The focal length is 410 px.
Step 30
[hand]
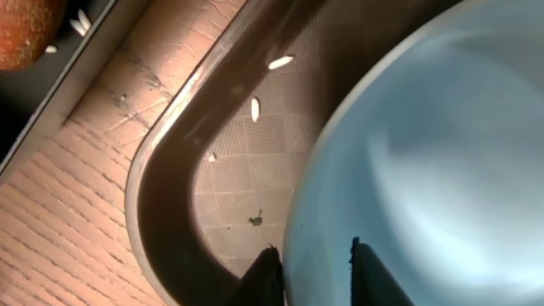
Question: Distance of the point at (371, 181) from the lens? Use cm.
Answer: Depth: 11.2 centimeters.

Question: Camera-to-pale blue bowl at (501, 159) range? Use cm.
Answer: Close to 11.2 centimeters.

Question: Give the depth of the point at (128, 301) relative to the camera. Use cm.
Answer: It's 16.1 centimeters away.

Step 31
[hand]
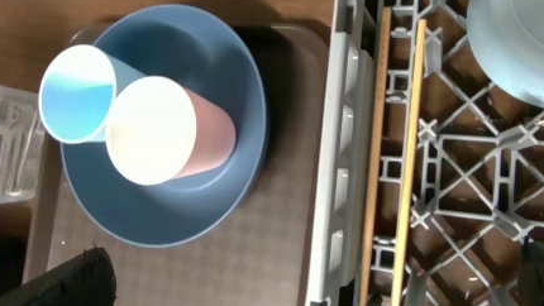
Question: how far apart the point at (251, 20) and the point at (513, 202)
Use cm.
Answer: About 26.4 centimeters, straight-line.

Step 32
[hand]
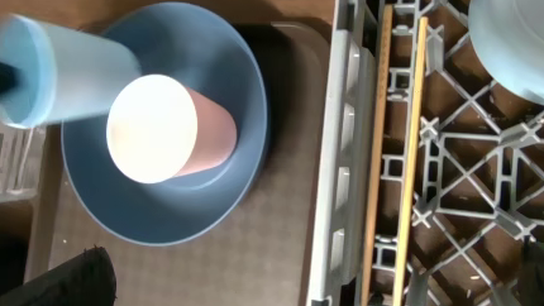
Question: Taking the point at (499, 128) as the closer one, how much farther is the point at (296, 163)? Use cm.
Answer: 7.2 centimeters.

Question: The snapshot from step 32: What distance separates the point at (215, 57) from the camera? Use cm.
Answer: Close to 37.2 centimeters.

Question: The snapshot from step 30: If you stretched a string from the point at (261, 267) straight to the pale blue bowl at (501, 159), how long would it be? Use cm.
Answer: I'd say 7.6 centimeters.

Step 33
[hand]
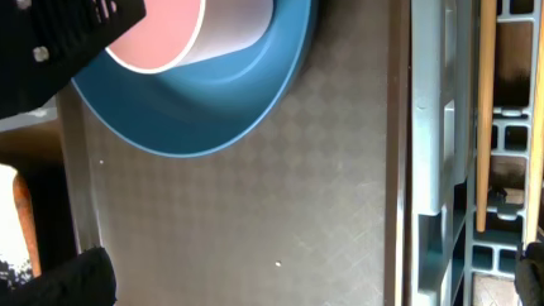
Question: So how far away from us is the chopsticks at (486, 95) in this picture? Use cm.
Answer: 19.1 centimeters, roughly.

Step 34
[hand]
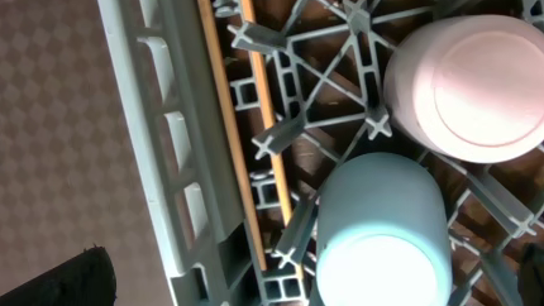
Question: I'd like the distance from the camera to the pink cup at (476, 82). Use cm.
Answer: Approximately 14.7 centimeters.

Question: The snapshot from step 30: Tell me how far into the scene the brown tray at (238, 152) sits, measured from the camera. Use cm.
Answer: About 13.1 centimeters from the camera.

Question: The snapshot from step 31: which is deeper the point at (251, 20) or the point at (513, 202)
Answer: The point at (251, 20).

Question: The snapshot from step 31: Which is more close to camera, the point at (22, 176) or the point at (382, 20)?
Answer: The point at (382, 20), it seems.

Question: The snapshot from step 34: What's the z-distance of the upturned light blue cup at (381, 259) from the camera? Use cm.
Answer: I'd say 16.9 centimeters.

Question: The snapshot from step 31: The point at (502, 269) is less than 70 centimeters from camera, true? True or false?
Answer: True.

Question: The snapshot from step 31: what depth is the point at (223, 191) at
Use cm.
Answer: It's about 36.4 centimeters away.

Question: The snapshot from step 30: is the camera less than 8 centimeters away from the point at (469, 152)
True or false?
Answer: False.

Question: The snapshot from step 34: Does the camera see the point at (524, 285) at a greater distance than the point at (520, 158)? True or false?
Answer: False.

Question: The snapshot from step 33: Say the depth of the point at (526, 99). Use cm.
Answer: Roughly 19.5 centimeters from the viewpoint.

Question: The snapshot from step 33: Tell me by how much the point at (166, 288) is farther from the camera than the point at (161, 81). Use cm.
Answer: Approximately 6.0 centimeters.

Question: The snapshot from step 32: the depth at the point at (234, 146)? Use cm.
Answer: Close to 36.5 centimeters.

